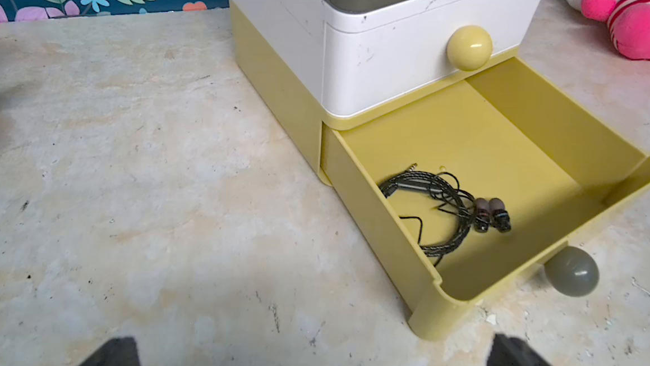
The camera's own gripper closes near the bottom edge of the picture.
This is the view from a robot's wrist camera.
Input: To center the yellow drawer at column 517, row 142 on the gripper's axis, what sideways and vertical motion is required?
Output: Move 18.0 centimetres to the right and 6.7 centimetres down.
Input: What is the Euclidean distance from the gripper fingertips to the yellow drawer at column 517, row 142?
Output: I estimate 31.0 centimetres.
